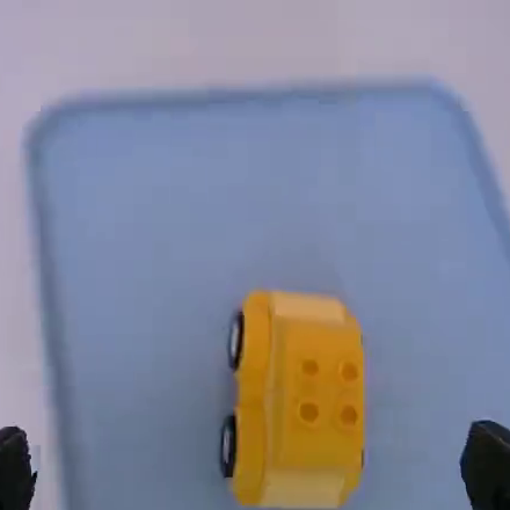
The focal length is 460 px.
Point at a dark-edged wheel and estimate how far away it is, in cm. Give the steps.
Position in the image: (227, 451)
Endpoints: (227, 417), (227, 478)
Span in the image = 478 − 417 = 61 px
Physical span ≈ 2.7 cm
Depth = focal length × physical span ÷ span in the image = 460 × 2.7 ÷ 61 = 20.4 cm
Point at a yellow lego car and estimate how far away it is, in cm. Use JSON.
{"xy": [292, 437], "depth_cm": 18.0}
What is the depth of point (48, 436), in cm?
21.6
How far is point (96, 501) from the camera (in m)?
0.210
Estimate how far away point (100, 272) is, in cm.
23.8
